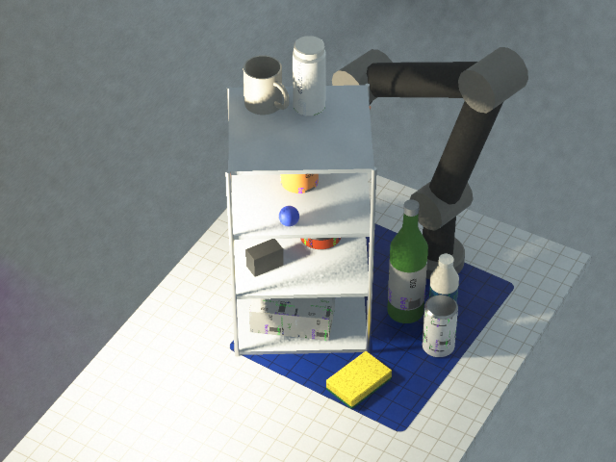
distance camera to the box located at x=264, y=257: 3.25m
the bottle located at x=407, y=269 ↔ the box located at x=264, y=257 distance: 0.29m
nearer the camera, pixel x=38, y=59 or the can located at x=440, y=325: The can located at x=440, y=325
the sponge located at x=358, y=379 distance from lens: 3.28m
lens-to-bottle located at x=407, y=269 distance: 3.31m
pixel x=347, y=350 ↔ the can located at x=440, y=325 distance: 0.20m
